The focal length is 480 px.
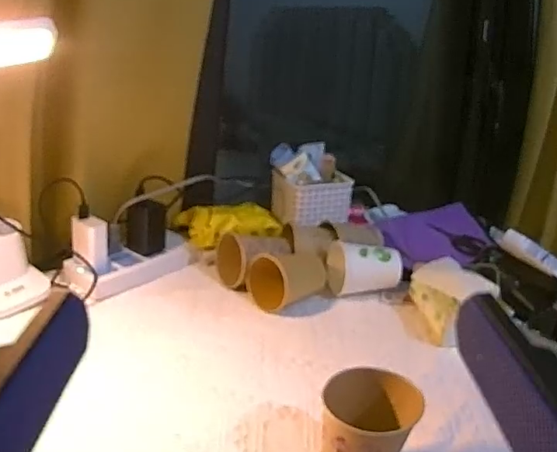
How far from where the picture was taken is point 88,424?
1.146 ft

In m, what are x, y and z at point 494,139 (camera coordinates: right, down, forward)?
(0.591, -0.224, 1.196)

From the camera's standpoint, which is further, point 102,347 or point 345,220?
point 345,220

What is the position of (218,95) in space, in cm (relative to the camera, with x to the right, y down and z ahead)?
(-9.2, -20.0, 71.1)

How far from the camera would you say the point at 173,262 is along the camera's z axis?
0.64m

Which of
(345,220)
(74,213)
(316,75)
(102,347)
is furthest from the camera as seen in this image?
(316,75)

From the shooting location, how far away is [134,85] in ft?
1.85

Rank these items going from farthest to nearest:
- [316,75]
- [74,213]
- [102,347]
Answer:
1. [316,75]
2. [74,213]
3. [102,347]

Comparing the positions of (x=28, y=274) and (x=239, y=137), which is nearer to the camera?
(x=28, y=274)

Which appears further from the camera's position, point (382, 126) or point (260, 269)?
point (382, 126)

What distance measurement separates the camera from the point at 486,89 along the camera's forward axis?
3.803 ft

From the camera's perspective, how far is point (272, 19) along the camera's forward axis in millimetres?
828

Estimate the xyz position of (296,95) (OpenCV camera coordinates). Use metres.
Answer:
(0.036, -0.255, 0.917)

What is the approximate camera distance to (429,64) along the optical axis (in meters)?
1.14

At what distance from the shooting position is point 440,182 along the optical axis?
1224mm

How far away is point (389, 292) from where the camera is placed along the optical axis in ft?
2.07

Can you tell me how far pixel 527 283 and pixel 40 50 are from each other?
66.3 cm

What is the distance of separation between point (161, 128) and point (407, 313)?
401 mm

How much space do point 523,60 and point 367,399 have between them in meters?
1.13

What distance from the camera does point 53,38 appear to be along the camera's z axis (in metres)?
0.35

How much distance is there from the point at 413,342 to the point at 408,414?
8.44 inches

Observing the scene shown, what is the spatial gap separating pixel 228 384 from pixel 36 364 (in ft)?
1.21

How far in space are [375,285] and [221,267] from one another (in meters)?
0.20
